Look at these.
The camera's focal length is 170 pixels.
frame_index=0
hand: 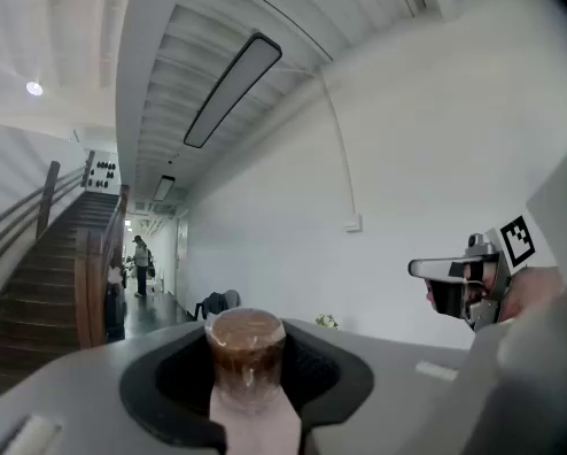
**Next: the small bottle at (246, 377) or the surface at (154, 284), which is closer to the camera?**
small bottle at (246, 377)

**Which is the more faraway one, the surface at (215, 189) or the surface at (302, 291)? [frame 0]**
surface at (215, 189)

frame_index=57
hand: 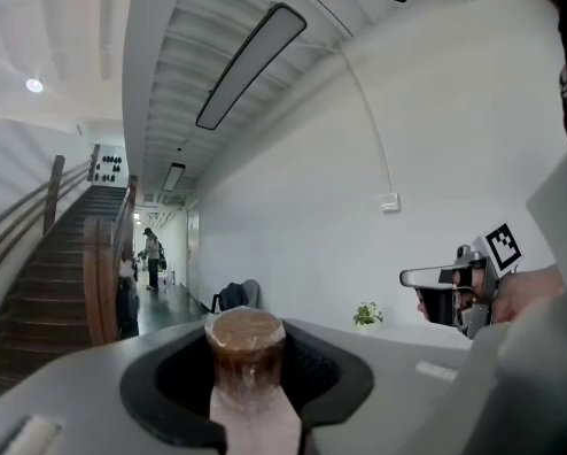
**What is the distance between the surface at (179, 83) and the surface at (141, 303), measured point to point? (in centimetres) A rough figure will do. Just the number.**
365

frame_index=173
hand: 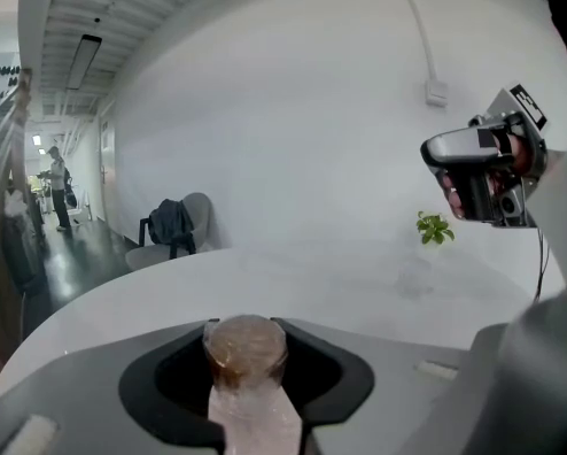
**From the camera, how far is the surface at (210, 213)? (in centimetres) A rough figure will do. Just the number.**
106

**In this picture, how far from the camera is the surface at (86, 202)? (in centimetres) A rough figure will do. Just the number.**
260

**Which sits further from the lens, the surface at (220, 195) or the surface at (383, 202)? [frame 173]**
surface at (220, 195)

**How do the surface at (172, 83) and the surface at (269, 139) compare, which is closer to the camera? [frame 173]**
surface at (269, 139)

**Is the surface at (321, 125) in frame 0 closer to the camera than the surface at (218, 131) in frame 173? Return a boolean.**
False

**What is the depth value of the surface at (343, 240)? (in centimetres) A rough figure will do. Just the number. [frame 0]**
100

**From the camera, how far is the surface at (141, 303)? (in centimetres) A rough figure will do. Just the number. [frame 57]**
247

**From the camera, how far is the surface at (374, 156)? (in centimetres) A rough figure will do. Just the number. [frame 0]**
91

